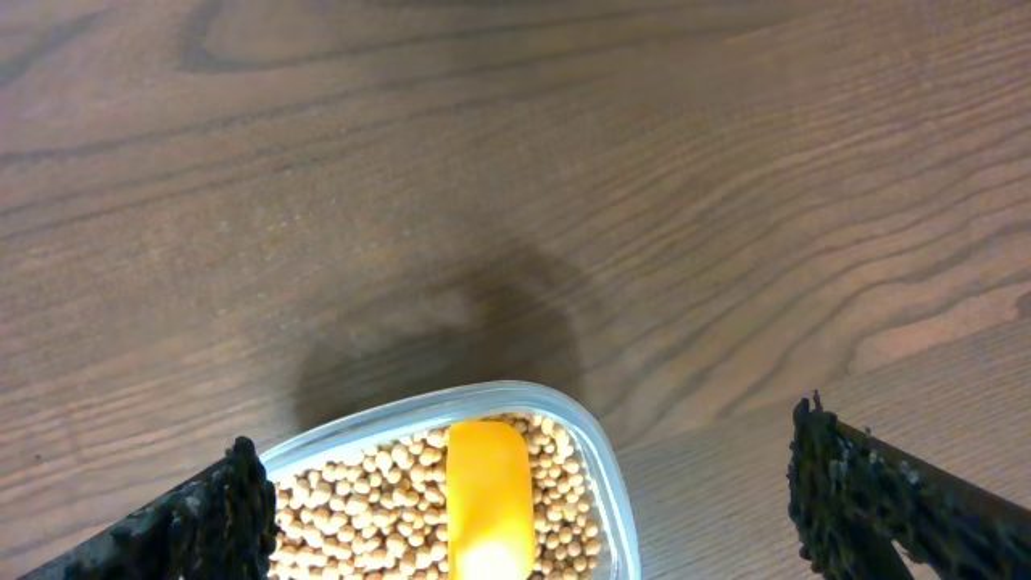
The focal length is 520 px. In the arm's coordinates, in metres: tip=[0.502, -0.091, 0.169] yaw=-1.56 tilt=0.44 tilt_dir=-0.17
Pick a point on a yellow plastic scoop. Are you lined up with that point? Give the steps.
Yellow plastic scoop: pixel (492, 555)
Where the gripper would land: (482, 355)
Gap right in the image: about 0.001 m
Gap up in the image: about -0.058 m
Image right, in the arm's axes = (cos(yaw), sin(yaw)) = (cos(-1.56), sin(-1.56)) = (0.011, -1.000)
Image up, in the arm's axes = (-sin(yaw), cos(yaw)) = (1.000, 0.011)
Move = gap right * image right + gap up * image up = 0.001 * (0.011, -1.000) + (-0.058) * (1.000, 0.011) = (-0.058, -0.002) m
Goal = tip + move = (0.502, -0.091) + (-0.058, -0.002) = (0.444, -0.093) m
Length of the move = sqrt((-0.058)^2 + (-0.002)^2) = 0.058 m
Lined up (within 0.02 m)? 0.058 >= 0.02, so no
